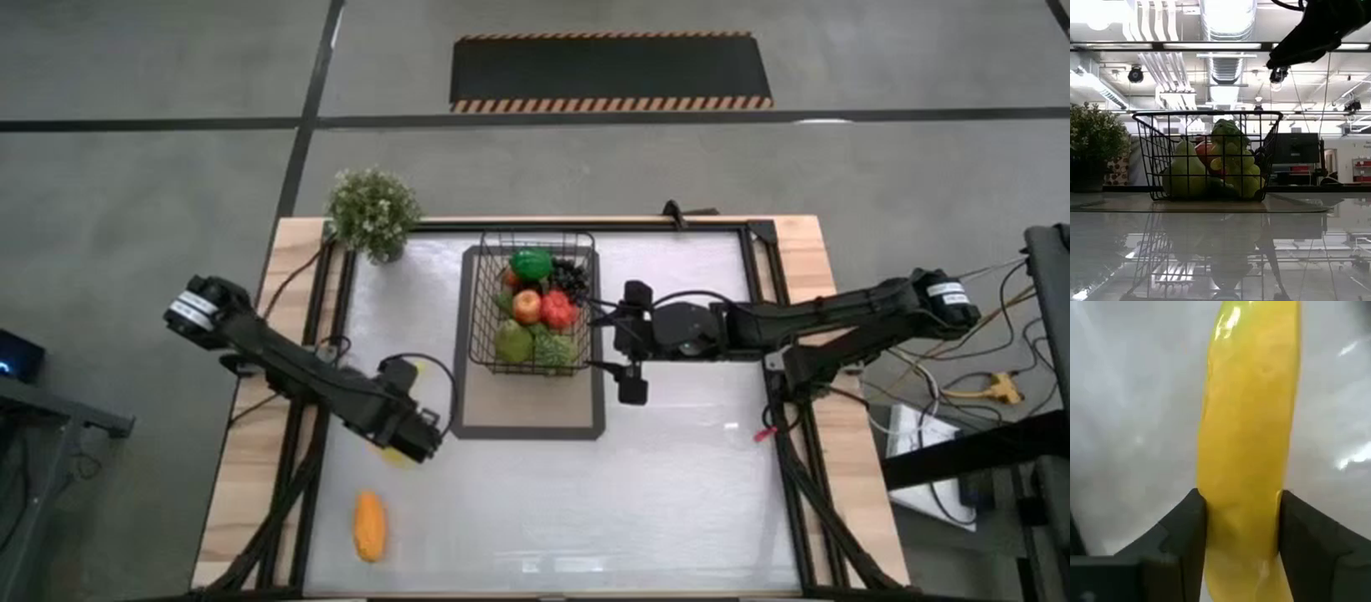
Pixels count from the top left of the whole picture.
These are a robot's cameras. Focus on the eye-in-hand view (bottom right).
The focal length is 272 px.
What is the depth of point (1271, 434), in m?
0.09
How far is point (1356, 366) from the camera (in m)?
0.14
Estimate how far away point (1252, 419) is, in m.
0.08
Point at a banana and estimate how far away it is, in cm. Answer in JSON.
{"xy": [1252, 426], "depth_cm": 8.3}
